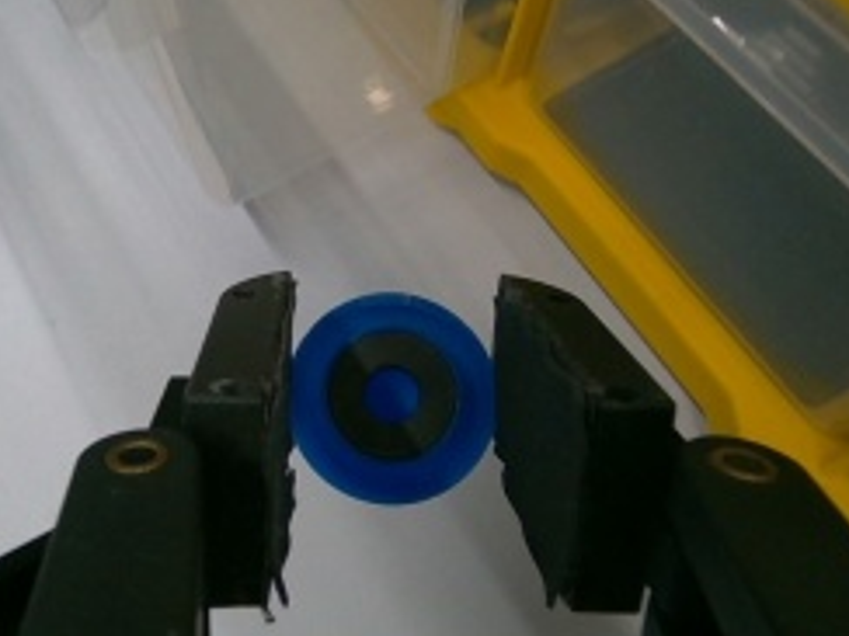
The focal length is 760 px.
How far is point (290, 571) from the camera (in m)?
0.181
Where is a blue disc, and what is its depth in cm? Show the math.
Position in the image: (394, 373)
Opposite edges: (393, 293), (393, 502)
Size in the image = 502 − 293 = 209 px
True size ≈ 2.4 cm
Distance = focal length × true size ÷ size in the image = 760 × 2.4 ÷ 209 = 8.7 cm
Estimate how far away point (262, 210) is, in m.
0.223
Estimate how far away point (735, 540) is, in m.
0.056
